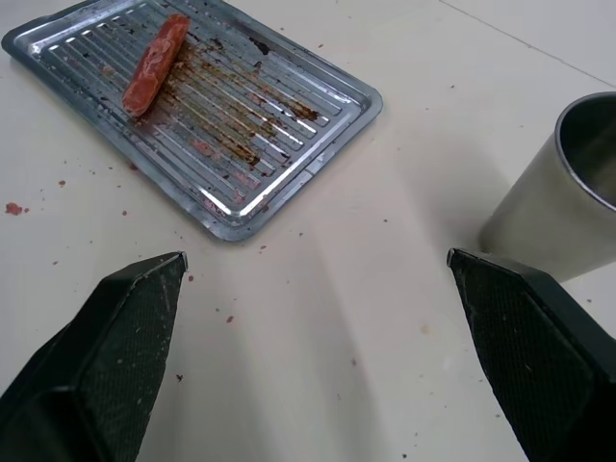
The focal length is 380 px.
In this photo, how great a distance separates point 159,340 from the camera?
0.083m

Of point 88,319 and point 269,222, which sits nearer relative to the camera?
point 88,319

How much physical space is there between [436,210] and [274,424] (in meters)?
0.149

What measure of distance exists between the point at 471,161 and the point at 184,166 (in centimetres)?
18.1

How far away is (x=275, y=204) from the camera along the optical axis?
218mm

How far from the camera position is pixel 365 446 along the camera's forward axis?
0.172 meters

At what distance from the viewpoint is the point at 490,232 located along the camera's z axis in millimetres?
210

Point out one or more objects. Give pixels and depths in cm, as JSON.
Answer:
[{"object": "cup", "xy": [558, 207], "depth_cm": 15.8}]

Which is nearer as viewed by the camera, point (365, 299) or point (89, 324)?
point (89, 324)

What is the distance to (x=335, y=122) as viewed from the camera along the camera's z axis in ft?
0.822

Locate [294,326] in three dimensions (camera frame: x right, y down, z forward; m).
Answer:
(-0.004, 0.050, 0.197)

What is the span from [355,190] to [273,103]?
82mm

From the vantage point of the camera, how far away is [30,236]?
0.216 m

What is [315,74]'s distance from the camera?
0.270m

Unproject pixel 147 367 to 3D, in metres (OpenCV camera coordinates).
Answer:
(-0.031, 0.027, 0.076)

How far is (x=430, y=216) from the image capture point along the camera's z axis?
228 millimetres

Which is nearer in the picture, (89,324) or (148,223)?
(89,324)
